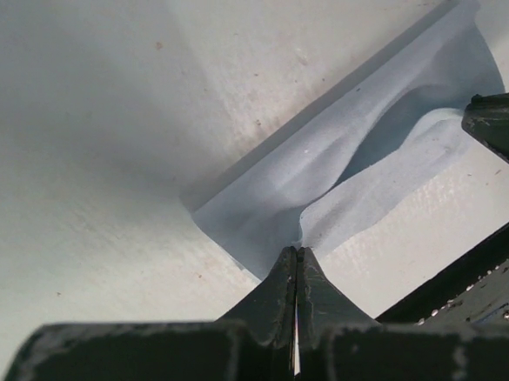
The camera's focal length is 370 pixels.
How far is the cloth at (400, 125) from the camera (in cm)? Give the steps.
True size: about 14.6 cm
Endpoints: (233, 258), (491, 54)
Size in the image = sqrt((491 - 233)^2 + (258 - 54)^2) = 329 px
Depth = focal length * true size / size in the image = 370 * 14.6 / 329 = 16.4 cm
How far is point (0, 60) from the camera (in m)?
0.093
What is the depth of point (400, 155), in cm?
17.4
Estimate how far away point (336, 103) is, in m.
0.145
